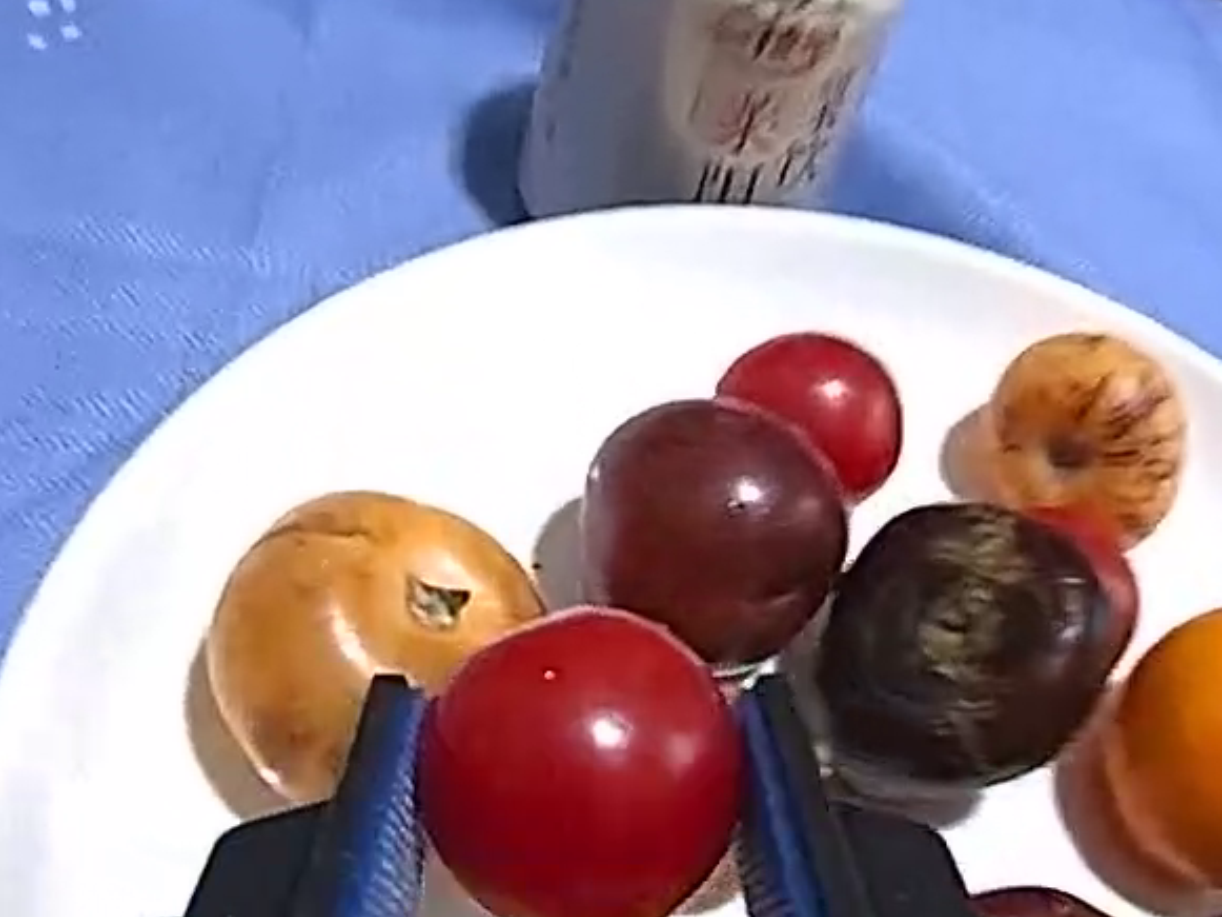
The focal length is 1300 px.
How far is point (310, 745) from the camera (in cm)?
14.7
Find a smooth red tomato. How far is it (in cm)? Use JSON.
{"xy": [583, 770], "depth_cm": 10.5}
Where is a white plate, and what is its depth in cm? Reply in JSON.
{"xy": [89, 697], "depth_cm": 14.8}
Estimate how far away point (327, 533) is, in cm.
15.4
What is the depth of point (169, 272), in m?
0.240
